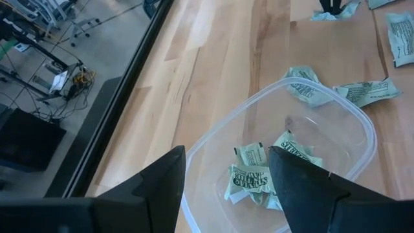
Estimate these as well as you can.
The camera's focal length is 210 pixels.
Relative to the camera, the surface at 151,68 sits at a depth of 38.6 cm.
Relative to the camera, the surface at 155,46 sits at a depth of 42.0 cm.
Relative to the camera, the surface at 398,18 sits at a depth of 19.8 cm.
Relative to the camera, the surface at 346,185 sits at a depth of 6.6 cm.
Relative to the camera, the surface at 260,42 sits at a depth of 28.4 cm.
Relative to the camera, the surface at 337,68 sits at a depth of 21.1 cm.
